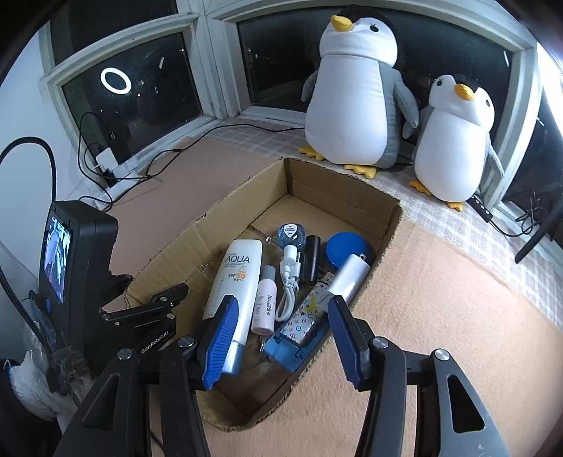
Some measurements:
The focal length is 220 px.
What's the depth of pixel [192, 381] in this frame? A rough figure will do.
Around 6 cm.

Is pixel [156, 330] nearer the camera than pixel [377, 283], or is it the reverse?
Pixel [156, 330] is nearer.

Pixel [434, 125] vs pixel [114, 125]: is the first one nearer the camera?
yes

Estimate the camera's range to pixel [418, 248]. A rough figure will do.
Somewhere near 24 cm.

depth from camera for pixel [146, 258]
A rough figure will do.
Somewhere near 28 cm.

